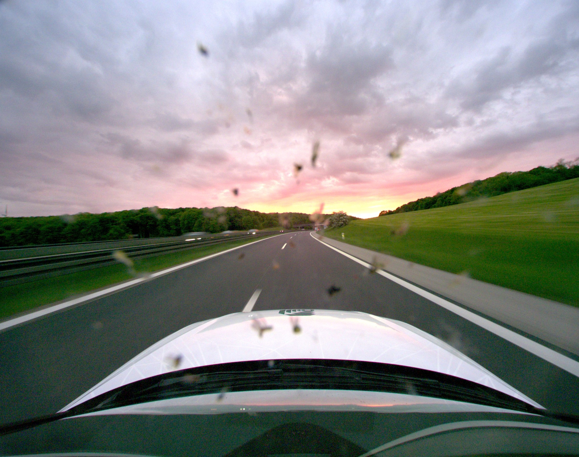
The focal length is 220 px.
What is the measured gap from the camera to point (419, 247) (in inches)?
471

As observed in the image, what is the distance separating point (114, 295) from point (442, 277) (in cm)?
861

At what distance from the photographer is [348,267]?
26.6 ft

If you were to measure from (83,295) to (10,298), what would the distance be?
3.72ft

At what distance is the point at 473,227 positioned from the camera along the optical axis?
17.0m

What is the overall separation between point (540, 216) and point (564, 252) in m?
16.6

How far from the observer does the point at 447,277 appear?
628 centimetres

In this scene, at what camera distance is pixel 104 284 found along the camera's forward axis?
5.94 metres

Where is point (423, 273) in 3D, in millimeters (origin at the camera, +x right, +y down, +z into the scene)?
(4172, 1452, 6962)

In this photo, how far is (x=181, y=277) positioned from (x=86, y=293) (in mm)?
2219

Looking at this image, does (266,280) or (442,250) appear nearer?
(266,280)

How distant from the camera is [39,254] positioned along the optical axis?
505cm

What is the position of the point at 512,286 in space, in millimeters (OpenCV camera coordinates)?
(5293, 1418, 5233)

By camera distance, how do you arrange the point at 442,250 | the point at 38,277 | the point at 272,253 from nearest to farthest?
the point at 38,277 → the point at 442,250 → the point at 272,253

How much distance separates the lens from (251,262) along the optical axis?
990 centimetres

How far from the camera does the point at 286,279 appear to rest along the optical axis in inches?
253

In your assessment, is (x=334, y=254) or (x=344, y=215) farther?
(x=344, y=215)

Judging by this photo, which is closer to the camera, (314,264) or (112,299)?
(112,299)

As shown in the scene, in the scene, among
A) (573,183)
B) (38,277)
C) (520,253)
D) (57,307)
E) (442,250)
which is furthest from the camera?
(573,183)

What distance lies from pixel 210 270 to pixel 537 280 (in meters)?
9.26

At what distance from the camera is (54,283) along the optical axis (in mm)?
5521

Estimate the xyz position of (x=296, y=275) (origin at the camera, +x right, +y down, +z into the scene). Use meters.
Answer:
(0.10, 1.54, 6.95)

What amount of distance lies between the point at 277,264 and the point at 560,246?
31.8 feet
